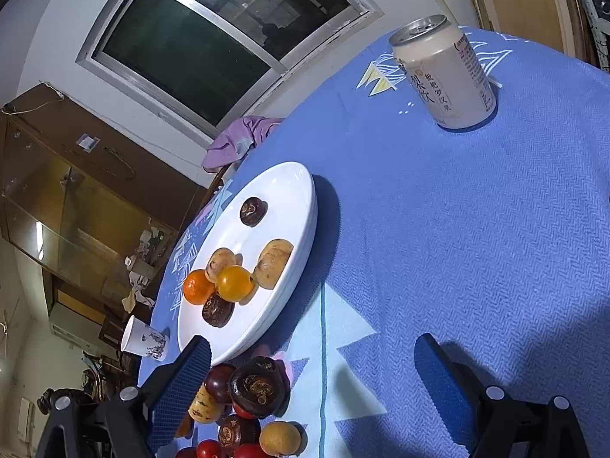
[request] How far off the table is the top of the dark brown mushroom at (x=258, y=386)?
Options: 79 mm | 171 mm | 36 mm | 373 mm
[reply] 36 mm
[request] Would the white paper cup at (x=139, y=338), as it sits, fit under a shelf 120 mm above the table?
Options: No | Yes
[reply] Yes
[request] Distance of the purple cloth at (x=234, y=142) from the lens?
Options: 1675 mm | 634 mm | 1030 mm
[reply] 1030 mm
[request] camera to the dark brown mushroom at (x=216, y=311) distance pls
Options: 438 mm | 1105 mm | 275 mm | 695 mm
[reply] 275 mm
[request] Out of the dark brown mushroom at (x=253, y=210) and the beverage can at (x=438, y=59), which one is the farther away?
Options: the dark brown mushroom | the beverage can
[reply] the dark brown mushroom
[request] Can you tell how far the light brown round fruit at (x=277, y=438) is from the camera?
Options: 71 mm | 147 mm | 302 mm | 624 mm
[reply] 147 mm
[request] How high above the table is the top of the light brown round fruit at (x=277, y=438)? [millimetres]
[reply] 23 mm
